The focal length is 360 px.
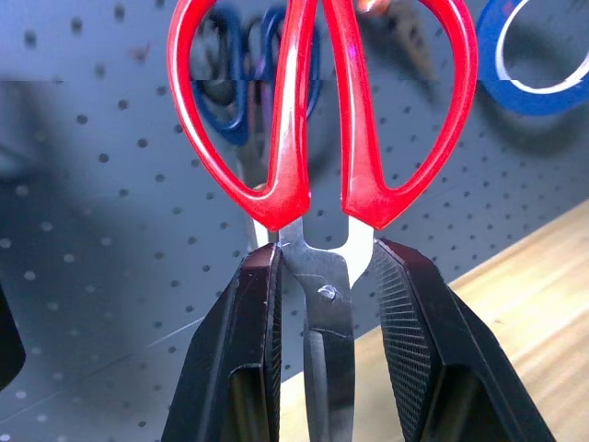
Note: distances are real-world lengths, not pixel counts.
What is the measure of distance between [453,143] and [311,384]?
0.079 metres

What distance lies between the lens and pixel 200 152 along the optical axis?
0.330 feet

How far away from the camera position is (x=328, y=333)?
9.7 centimetres

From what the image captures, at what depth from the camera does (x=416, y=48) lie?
266 millimetres

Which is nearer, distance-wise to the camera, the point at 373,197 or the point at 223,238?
the point at 373,197

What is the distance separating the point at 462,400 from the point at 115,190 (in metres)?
0.223

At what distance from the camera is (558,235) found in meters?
0.373

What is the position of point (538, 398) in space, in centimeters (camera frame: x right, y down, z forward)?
(17.3, 12.2, 24.9)

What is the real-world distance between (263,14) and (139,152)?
11.4 cm

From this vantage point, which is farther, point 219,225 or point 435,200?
point 435,200

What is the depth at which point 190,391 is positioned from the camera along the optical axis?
58 millimetres

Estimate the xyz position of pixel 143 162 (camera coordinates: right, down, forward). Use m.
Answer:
(-0.093, -0.039, 0.227)

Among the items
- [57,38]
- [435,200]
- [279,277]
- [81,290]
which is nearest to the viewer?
[279,277]

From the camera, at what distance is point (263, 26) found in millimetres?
197

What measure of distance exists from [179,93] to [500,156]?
0.327 metres

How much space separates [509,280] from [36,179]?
390mm

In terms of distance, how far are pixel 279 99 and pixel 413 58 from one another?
218 mm

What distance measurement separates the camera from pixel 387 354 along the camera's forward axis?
0.088 meters

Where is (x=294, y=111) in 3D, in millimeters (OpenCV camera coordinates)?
(1, -29, 94)

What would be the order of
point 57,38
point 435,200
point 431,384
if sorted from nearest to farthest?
1. point 431,384
2. point 57,38
3. point 435,200

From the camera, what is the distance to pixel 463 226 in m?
0.344

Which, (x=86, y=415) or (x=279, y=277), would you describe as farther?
(x=86, y=415)

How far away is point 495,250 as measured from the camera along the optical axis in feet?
1.219
